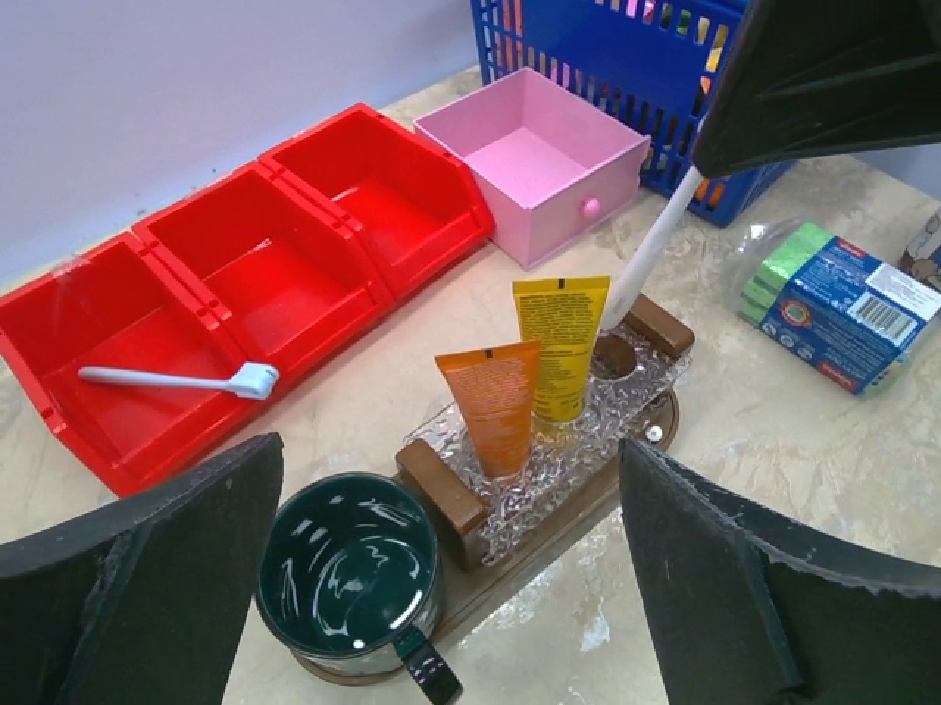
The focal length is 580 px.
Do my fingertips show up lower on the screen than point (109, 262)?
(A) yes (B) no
A

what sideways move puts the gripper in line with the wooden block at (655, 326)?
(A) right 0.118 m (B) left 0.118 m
A

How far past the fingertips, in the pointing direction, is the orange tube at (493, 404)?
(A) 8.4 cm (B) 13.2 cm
A

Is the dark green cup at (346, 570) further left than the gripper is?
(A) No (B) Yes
B

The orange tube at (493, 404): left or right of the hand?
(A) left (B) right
B

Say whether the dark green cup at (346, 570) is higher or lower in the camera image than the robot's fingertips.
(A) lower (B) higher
A

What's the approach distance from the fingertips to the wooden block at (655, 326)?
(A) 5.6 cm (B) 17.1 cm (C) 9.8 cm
B

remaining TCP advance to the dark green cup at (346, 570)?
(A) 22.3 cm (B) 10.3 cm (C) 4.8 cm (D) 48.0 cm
C

